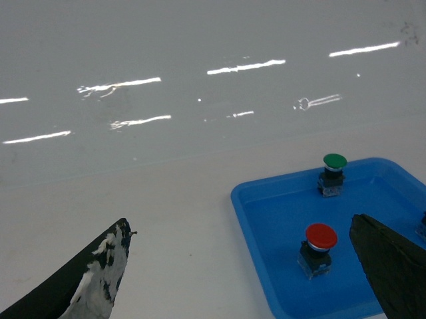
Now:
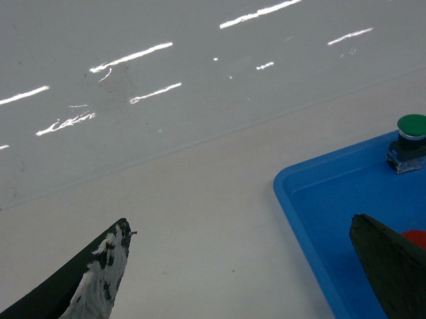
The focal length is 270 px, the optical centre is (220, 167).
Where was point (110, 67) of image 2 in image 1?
[114, 87]
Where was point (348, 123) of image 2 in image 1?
[295, 159]
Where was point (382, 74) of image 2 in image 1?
[326, 128]
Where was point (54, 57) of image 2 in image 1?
[69, 72]
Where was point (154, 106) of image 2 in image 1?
[143, 124]
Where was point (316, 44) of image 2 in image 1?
[278, 97]
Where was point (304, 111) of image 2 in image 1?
[264, 147]
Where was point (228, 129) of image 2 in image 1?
[202, 152]
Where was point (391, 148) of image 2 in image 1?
[320, 177]
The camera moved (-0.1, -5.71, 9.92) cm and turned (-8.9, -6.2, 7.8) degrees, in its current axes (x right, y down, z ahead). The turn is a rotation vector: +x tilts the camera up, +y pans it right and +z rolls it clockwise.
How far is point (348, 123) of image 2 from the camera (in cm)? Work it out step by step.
Match in image 1: (295, 159)
Lens distortion: small
With the camera's turn undone = (295, 159) rotated by (8.9, 6.2, -7.8) degrees = (325, 103)
Disparity in x = 325 - 348 = -23 px
Pixels from centre = 325 - 220 = 105 px
Depth = (focal length · move right - pixels from centre · move ahead) / disparity = (270 · (-0.1) - 105 · 9.92) / (-23) = (-27 - 1041.6) / (-23) = -1068.6 / (-23) = 46.5 cm
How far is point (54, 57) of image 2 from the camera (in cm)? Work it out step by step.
Match in image 1: (69, 72)
Lens distortion: small
With the camera's turn undone = (69, 72) rotated by (8.9, 6.2, -7.8) degrees = (83, 49)
Disparity in x = 83 - 54 = 29 px
Pixels from centre = 83 - 220 = -137 px
Depth = (focal length · move right - pixels from centre · move ahead) / disparity = (270 · (-0.1) - (-137) · 9.92) / 29 = (-27 - (-1359.04)) / 29 = 1332.04 / 29 = 45.9 cm
